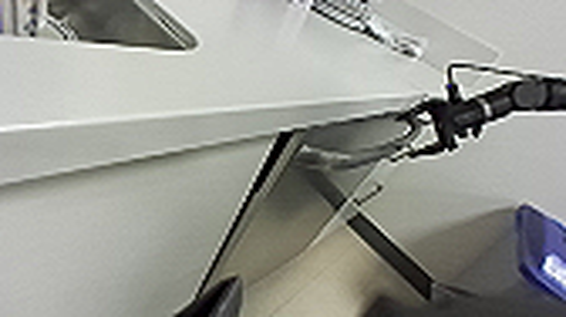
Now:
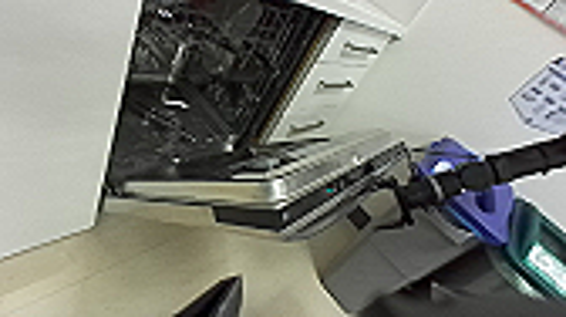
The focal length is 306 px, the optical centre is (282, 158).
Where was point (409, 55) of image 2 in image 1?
hidden
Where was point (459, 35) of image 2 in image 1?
hidden
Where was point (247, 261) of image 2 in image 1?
out of view
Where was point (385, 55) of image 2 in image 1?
hidden
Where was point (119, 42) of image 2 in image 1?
[234, 182]
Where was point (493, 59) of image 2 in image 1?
out of view
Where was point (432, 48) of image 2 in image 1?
hidden
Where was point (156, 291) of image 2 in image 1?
out of view
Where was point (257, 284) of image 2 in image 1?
out of view
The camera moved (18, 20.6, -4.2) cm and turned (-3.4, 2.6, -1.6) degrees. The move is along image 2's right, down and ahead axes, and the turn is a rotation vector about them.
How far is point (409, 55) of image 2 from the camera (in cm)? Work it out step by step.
In image 1: hidden, so can't triangulate
Depth ≈ 128.7 cm
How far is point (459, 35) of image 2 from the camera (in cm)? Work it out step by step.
In image 1: hidden, so can't triangulate
Depth ≈ 116.9 cm
